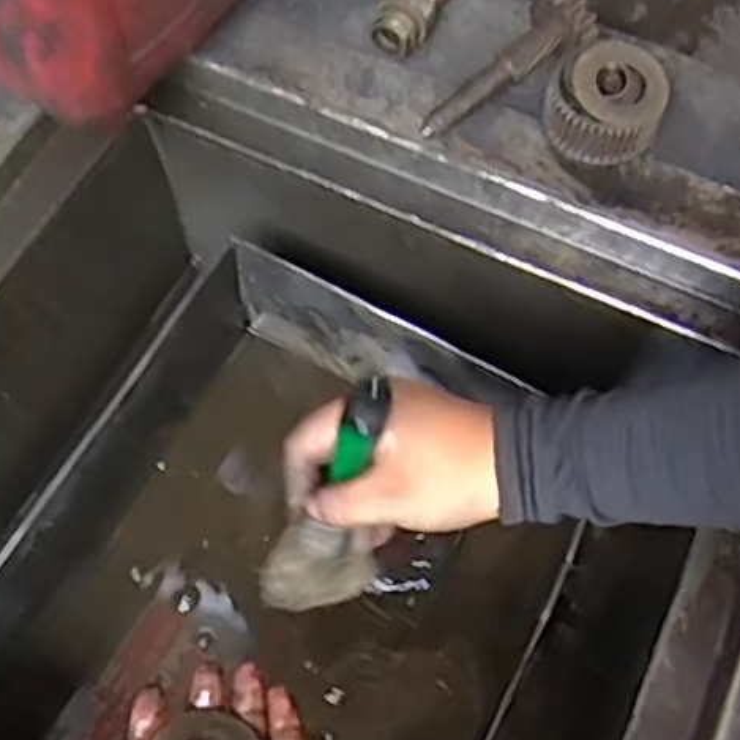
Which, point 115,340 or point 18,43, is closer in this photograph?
point 18,43

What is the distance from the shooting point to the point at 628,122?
19.00 inches

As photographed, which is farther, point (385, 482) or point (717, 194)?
point (717, 194)

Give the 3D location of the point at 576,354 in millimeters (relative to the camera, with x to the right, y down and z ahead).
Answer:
(125, -10, 572)

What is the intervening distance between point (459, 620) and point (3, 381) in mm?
312

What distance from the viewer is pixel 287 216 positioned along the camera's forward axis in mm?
592

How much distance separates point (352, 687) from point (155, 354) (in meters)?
0.23

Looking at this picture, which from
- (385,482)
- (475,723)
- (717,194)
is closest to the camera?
(385,482)

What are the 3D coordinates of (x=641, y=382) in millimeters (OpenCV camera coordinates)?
(159, 7, 554)

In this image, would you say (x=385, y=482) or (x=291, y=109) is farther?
(x=291, y=109)

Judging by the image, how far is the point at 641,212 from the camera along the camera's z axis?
1.635 feet

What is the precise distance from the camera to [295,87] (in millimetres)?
536

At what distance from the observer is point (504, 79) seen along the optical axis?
0.52 m

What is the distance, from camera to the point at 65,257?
57.0 centimetres

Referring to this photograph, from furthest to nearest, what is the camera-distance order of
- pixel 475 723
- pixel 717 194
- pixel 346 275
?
pixel 346 275 > pixel 475 723 > pixel 717 194

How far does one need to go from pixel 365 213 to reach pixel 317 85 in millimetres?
77

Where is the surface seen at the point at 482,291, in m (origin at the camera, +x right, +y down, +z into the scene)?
(0.066, -0.047, 0.559)

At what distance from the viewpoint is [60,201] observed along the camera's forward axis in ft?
1.75

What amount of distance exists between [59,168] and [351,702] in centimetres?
35.9

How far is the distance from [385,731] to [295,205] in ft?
1.05

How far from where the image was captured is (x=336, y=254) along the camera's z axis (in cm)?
60.9

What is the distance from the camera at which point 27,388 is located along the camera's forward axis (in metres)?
0.58

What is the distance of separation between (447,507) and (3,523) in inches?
14.04
